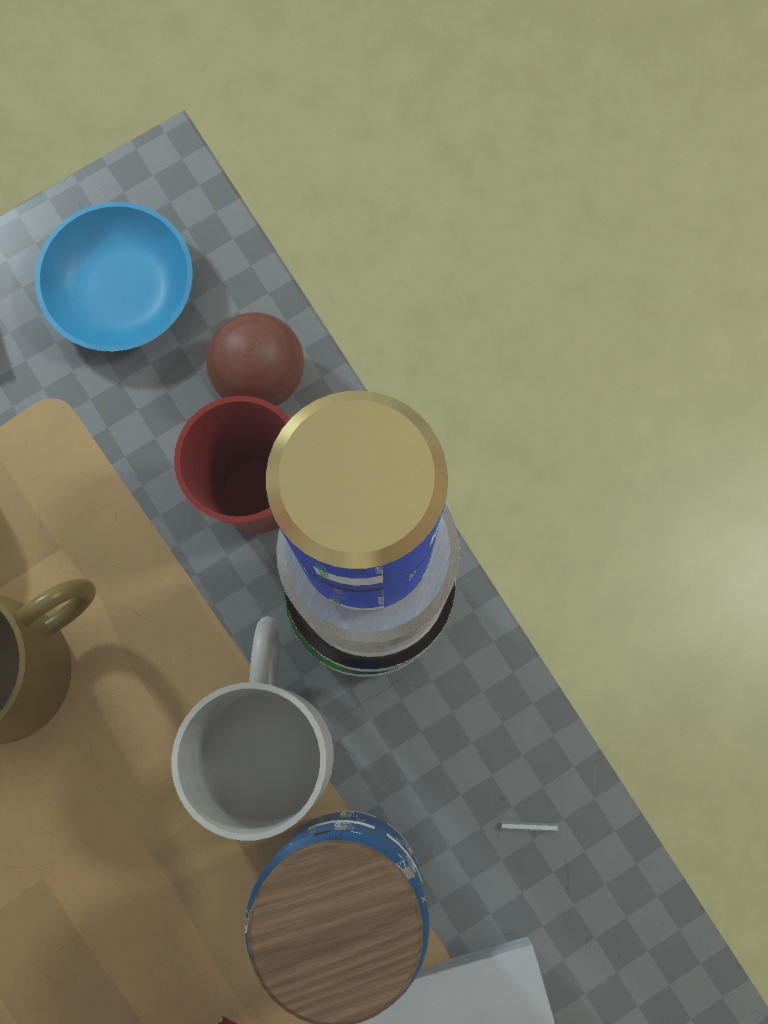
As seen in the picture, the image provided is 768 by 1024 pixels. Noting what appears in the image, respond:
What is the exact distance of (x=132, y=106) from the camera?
158.8 cm

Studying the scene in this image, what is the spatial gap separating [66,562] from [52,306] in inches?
6.02

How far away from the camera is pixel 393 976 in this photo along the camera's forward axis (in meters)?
0.501

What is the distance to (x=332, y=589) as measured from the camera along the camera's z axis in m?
0.403

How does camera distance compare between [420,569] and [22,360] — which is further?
[22,360]

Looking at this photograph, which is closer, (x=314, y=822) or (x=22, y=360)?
(x=314, y=822)

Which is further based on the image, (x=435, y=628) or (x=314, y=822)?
(x=314, y=822)

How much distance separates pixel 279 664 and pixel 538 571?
840mm

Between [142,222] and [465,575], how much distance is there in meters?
0.289

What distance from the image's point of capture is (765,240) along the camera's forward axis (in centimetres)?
155.0

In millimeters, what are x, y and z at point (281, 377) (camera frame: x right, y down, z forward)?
(-58, -76, 655)

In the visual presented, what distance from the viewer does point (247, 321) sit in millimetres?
655

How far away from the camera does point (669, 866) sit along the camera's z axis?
65.1cm

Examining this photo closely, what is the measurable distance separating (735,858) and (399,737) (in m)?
0.902

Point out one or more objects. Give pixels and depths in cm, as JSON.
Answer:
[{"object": "ball", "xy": [255, 358], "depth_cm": 64.6}]

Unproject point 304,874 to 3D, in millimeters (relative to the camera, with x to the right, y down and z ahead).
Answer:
(-35, 159, 509)

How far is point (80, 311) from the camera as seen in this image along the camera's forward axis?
2.312 feet

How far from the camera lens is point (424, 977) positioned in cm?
61.7
